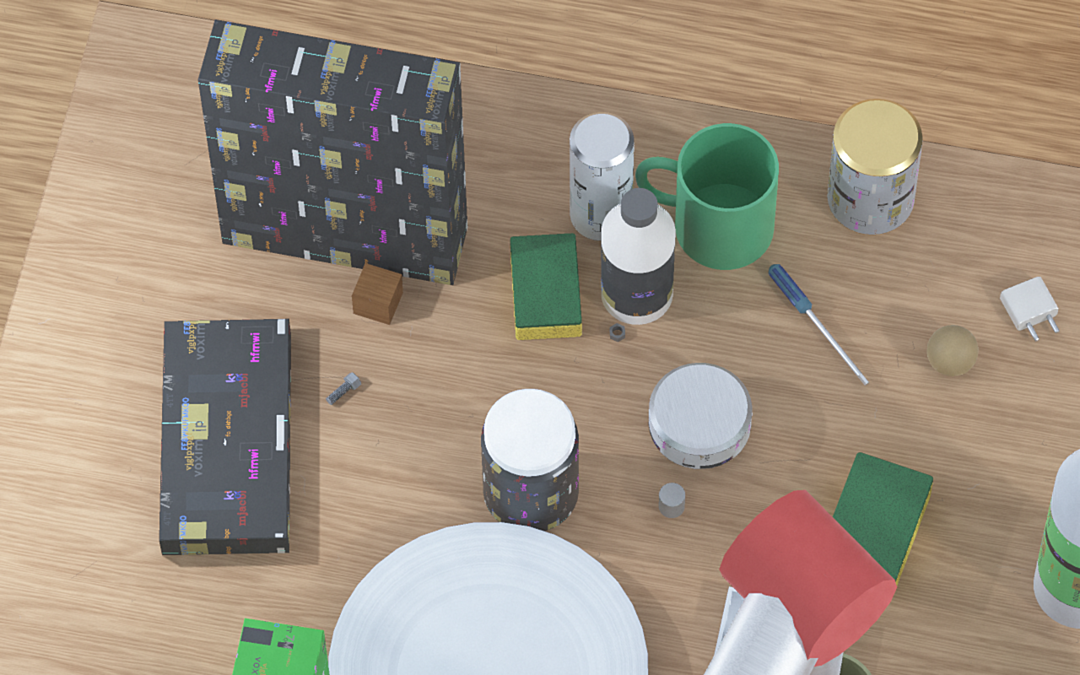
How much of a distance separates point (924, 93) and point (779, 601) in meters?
1.79

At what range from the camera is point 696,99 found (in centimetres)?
470.9

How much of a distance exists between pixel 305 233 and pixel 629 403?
1.007ft

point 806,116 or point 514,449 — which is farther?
point 806,116

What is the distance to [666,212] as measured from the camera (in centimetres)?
365.6

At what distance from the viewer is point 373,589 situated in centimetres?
360.0

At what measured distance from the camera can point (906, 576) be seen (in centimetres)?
362.4

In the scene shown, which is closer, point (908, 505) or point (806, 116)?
point (908, 505)

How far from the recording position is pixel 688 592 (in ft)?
11.87

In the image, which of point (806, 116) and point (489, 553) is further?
point (806, 116)

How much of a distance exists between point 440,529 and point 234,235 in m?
0.33

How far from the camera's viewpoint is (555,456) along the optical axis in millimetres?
3542

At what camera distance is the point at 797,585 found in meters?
2.98

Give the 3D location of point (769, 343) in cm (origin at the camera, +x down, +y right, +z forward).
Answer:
(0.5, 19.2, 372.3)

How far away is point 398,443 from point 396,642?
182 millimetres

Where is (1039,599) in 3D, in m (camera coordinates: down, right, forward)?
(0.212, 0.405, 3.603)

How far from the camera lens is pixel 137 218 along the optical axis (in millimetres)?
3782
